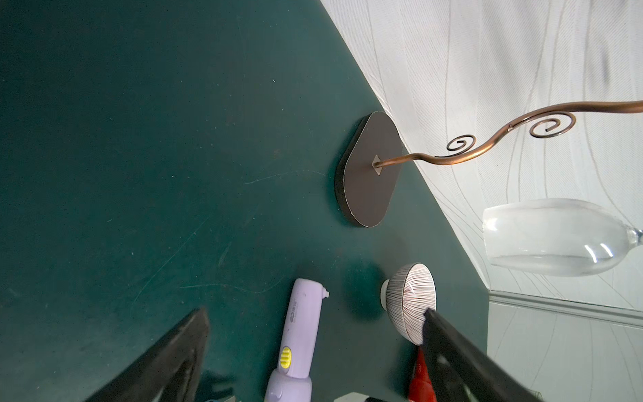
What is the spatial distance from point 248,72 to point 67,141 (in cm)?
17.7

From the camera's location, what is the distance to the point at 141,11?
0.199m

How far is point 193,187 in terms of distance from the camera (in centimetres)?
21.5

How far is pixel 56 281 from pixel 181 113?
0.151 meters

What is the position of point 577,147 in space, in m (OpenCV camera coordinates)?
(0.429, -0.085, 0.392)

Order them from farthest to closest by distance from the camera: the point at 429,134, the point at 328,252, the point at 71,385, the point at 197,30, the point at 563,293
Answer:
the point at 563,293 → the point at 429,134 → the point at 328,252 → the point at 197,30 → the point at 71,385

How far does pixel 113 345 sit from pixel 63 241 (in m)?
0.079

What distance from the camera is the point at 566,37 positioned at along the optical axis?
0.301 metres

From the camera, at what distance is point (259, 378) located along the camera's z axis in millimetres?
240

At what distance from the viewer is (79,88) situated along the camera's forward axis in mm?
167

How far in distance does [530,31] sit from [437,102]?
14.2cm

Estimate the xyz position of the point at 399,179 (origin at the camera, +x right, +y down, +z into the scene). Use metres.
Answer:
(0.163, -0.043, 0.483)

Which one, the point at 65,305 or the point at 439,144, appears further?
the point at 439,144

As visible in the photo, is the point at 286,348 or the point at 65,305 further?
the point at 286,348

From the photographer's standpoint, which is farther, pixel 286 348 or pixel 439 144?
pixel 439 144

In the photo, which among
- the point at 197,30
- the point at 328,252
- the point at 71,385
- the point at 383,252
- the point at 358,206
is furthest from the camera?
the point at 383,252

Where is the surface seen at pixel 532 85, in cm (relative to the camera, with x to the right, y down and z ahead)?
(32.2, -16.6, 35.4)

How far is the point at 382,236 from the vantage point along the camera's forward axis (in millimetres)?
418

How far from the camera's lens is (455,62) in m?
0.371

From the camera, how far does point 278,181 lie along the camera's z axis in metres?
0.279

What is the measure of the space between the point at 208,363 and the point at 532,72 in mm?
539

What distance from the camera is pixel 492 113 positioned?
1.330 feet

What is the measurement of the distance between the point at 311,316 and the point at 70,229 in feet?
0.708
